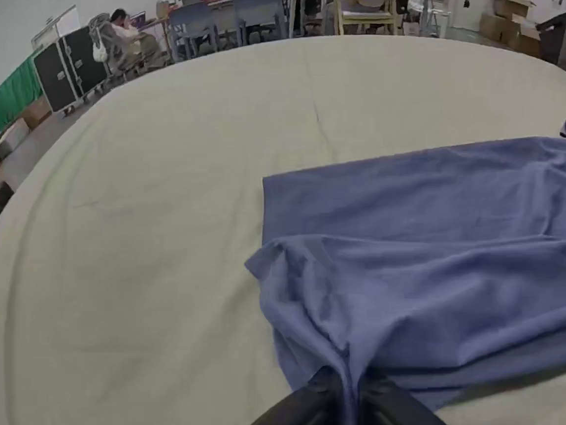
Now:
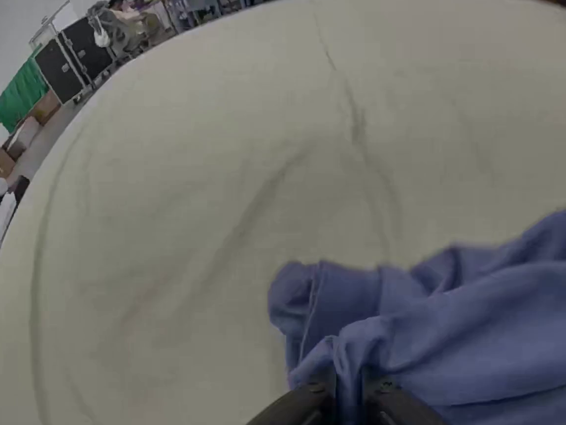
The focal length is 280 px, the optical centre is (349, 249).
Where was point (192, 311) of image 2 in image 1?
[172, 405]
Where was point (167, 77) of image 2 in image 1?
[155, 117]
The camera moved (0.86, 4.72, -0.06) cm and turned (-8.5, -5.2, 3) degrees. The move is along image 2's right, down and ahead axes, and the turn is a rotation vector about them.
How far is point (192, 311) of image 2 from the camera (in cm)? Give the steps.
In image 1: (172, 405)
Lens distortion: too large to triangulate
Estimated depth ≈ 18.2 cm
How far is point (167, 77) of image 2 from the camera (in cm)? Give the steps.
In image 1: (155, 117)
Lens distortion: too large to triangulate
Estimated depth ≈ 46.0 cm
